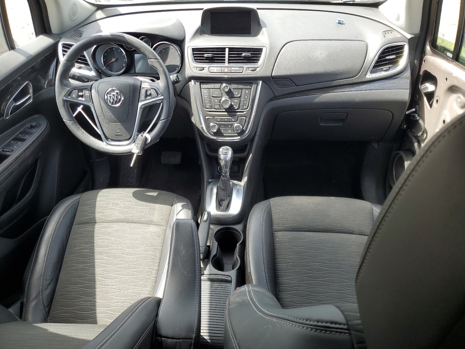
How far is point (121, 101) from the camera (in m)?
1.052
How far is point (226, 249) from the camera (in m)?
1.016
